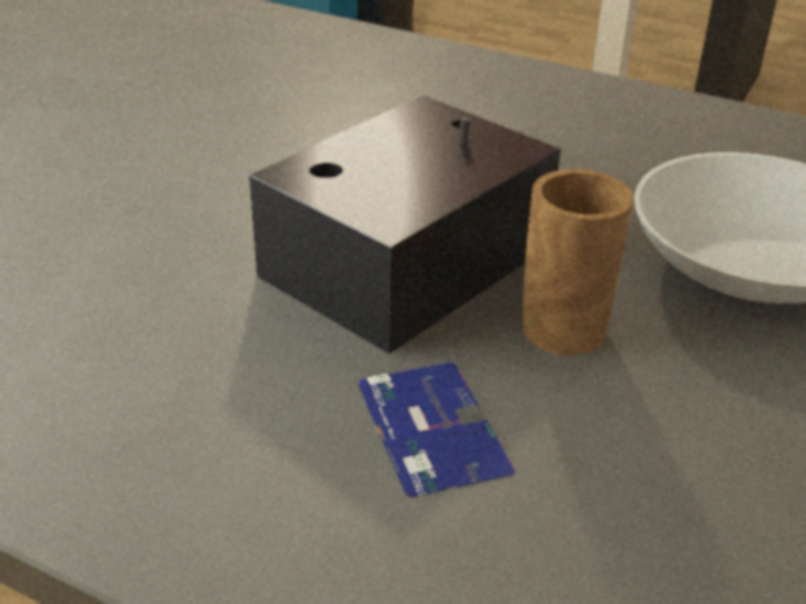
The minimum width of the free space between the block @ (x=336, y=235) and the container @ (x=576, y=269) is 3.0 cm.
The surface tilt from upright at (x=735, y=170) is 31 degrees.
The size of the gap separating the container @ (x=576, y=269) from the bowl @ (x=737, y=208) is 4.0 cm.
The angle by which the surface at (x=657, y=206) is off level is 50 degrees.
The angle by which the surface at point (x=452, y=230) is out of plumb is 0 degrees.
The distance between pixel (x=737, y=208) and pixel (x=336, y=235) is 28.3 cm.
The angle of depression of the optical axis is 36 degrees.
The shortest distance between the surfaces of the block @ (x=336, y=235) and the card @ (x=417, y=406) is 1.6 cm.
